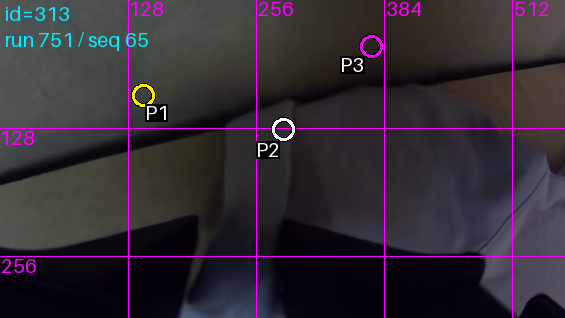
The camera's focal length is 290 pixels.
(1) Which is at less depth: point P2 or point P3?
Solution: Point P2.
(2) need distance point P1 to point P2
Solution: 7.0 centimeters.
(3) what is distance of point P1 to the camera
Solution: 12.6 centimeters.
